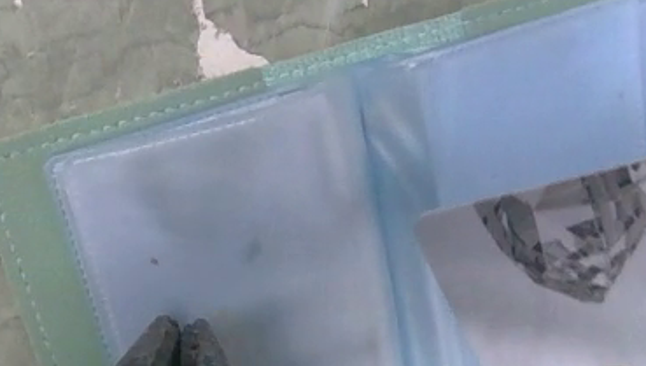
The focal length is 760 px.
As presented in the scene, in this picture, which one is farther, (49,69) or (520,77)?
(520,77)

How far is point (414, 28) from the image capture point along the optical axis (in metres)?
0.163

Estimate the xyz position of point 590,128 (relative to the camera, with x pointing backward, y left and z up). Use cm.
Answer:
(-17.9, -5.8, 1.2)

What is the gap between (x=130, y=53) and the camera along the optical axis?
5.64 inches

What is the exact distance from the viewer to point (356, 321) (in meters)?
0.167

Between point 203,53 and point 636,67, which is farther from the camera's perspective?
point 636,67

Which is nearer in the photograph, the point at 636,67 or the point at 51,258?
the point at 51,258

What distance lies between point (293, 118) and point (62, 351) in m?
0.068

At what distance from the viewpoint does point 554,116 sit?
17.5cm

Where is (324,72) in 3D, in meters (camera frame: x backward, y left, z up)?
(-0.157, 0.000, 0.022)

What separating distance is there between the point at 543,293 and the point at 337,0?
6.9cm

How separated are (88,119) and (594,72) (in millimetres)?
109

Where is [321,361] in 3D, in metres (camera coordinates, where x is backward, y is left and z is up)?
(-0.166, 0.001, -0.039)

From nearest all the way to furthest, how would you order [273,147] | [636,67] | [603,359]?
[603,359] → [273,147] → [636,67]

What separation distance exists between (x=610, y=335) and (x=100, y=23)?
0.342ft

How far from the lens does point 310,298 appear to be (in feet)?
0.534

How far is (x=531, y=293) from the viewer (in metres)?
0.132

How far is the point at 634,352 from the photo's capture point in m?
0.128

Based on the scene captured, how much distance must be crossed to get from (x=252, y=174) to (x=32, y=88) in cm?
4.6

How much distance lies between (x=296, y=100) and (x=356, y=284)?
0.137 feet

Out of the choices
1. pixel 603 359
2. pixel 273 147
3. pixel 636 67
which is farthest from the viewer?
pixel 636 67

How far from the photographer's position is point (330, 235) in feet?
0.530

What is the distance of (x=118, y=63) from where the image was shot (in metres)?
0.143
